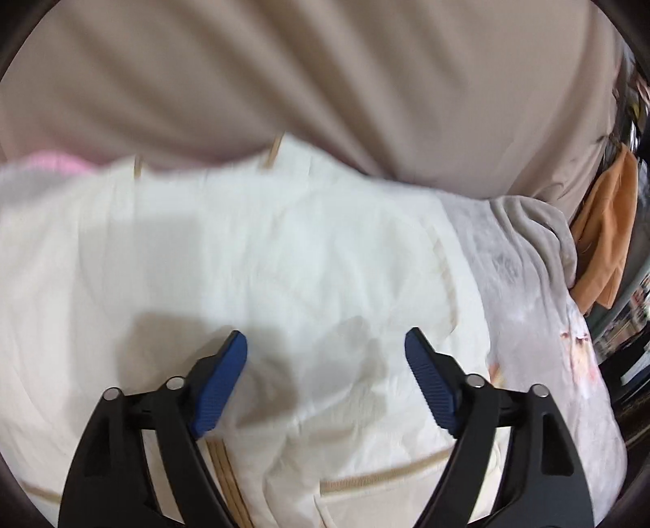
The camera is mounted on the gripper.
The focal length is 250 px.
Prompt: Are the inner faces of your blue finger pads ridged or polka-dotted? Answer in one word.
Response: Ridged

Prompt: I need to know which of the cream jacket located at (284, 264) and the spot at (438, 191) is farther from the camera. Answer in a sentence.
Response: The more distant is the spot at (438, 191).

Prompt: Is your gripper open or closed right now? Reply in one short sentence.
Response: My gripper is open.

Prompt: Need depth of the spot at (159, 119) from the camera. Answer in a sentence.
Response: That's 20.2 cm.

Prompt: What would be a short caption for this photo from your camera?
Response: Gripper reaching over a pile of clothes

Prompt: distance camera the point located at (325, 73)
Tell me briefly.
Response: Approximately 21.5 cm.

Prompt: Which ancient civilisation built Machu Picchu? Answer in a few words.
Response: The Inca civilisation

